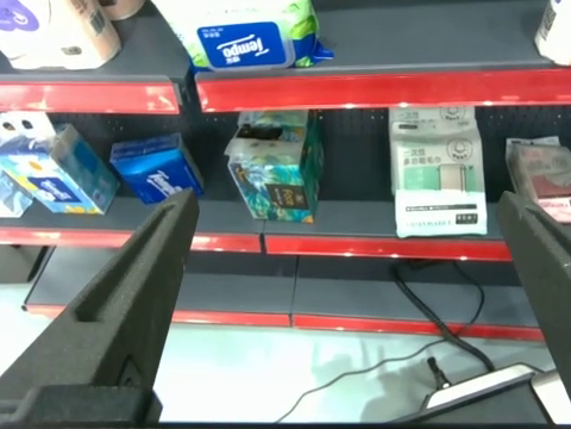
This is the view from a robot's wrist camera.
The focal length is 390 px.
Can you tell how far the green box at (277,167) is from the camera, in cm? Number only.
66.7
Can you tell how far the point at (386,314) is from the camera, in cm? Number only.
103.3
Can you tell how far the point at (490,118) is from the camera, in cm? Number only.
84.4
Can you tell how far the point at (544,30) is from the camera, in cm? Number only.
42.2
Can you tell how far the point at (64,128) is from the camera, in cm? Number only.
78.8
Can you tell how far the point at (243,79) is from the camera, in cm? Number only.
48.4
